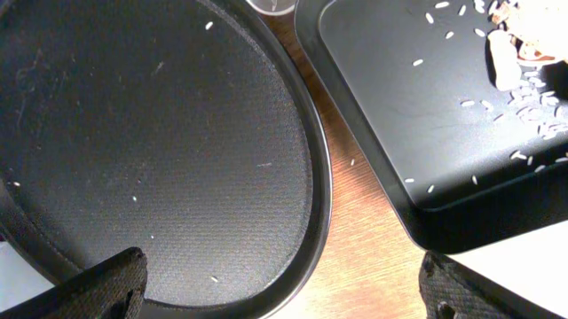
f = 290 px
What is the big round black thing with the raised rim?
It looks like a round black serving tray.
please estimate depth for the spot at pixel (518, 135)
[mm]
186 millimetres
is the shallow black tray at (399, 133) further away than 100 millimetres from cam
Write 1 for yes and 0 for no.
1
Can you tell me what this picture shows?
Seen from above, a round black tray sits beside a black tray with straight sides that holds scattered white grain-like bits, on a wooden surface, with dark gripper tips at the bottom edge.
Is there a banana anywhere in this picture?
No, there isn't.
